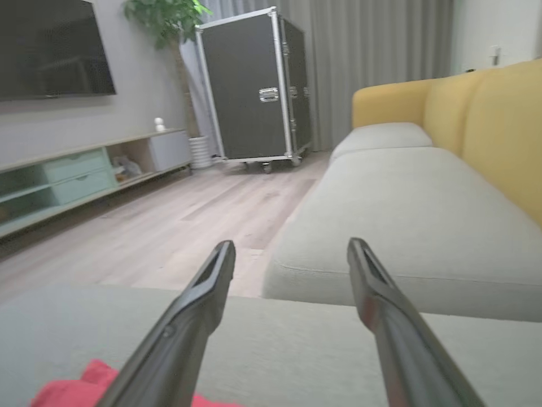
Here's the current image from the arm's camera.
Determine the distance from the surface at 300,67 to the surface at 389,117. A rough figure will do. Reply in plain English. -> From the surface at 300,67 to the surface at 389,117 it is 1.0 m.
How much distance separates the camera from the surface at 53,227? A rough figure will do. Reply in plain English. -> Relative to the camera, the surface at 53,227 sits at a depth of 2.0 m.
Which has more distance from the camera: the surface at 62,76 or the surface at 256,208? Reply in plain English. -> Between the surface at 256,208 and the surface at 62,76, the more distant from the lens is the surface at 62,76.
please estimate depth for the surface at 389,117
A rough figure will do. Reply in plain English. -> From where the picture was taken, the surface at 389,117 is about 2.4 m away.
